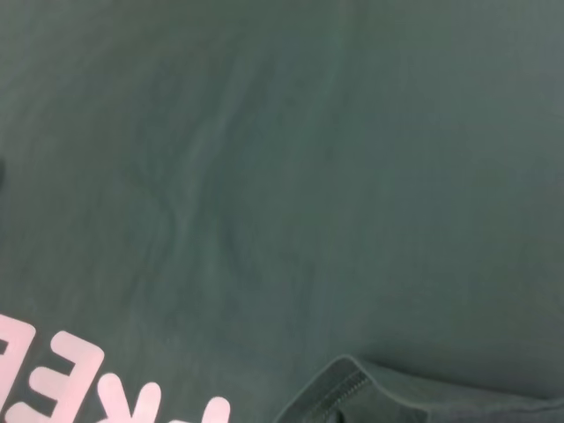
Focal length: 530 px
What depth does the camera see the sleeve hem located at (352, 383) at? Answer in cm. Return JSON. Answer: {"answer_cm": 25.7}
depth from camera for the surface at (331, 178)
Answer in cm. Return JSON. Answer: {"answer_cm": 30.4}
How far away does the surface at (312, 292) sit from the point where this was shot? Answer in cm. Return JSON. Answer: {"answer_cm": 27.8}
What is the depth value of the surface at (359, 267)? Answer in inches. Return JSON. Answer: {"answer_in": 11.0}
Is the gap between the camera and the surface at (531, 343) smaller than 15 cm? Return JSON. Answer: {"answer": false}
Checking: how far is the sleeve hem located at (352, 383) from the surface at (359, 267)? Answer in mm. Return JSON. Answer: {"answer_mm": 58}
